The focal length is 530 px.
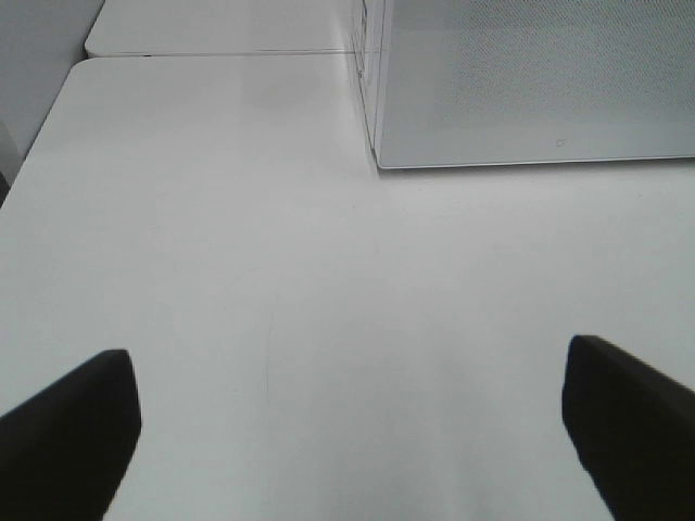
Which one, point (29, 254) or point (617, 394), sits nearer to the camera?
point (617, 394)

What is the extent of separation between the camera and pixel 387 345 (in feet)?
1.344

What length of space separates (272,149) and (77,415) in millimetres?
490

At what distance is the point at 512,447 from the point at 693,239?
276mm

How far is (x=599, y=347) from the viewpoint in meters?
0.109

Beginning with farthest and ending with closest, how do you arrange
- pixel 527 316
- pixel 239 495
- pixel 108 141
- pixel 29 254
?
pixel 108 141
pixel 29 254
pixel 527 316
pixel 239 495

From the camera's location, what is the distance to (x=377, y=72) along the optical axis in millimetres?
468

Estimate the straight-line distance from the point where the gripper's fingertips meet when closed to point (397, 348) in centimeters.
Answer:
29.5

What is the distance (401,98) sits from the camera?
1.516ft

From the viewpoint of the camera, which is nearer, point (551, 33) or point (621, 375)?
point (621, 375)

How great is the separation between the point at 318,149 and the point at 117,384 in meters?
0.476

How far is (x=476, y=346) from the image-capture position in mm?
411

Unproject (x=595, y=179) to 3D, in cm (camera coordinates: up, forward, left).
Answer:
(5.7, 53.9, -25.0)

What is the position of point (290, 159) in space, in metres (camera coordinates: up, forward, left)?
(0.081, 0.558, 0.057)

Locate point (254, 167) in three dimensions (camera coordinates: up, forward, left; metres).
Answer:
(0.071, 0.548, 0.093)

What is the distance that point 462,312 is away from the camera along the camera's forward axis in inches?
17.01

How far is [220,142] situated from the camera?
1.886ft

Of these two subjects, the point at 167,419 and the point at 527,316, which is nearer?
the point at 167,419

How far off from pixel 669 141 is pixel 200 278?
46.6 centimetres

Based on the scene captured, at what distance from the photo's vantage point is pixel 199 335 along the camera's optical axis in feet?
1.357

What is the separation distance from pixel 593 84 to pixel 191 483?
1.469 feet

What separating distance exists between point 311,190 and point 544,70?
234 mm

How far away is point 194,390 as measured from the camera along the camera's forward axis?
384mm

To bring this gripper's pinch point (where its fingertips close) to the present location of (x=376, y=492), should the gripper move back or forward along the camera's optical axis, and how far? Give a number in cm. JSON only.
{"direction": "forward", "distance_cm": 21.8}

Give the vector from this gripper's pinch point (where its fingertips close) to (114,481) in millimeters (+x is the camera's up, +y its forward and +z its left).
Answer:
(-18, -11, 47)

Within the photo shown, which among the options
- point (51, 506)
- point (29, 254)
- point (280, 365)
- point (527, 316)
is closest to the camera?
point (51, 506)

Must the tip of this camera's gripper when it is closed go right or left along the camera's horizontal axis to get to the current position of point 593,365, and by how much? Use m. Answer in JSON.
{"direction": "right", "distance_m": 0.049}
